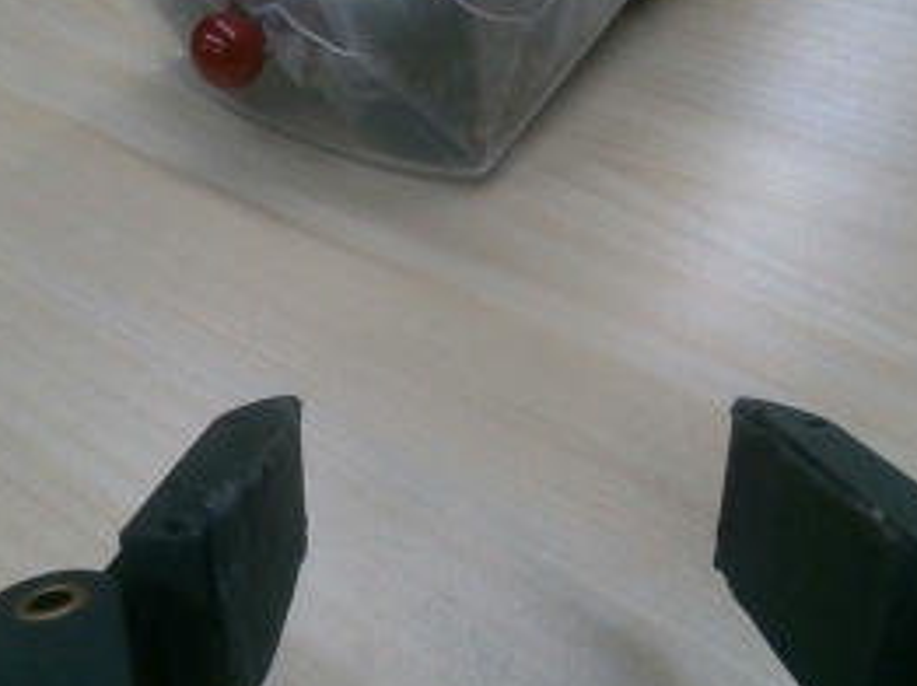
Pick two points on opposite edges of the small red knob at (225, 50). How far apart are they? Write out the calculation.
Real size: about 1.7 cm
Edge pixels: (190, 50), (264, 50)
Size in pixels = 264 - 190 = 74 px
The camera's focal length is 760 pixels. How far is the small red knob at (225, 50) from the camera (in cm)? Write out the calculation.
Distance = focal length * real size / size in pixels = 760 * 1.7 / 74 = 17.5 cm
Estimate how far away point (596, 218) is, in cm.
19.0
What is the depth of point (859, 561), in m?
0.071
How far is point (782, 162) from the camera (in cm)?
20.3
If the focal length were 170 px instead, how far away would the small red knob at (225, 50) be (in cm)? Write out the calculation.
Distance = focal length * real size / size in pixels = 170 * 1.7 / 74 = 3.9 cm
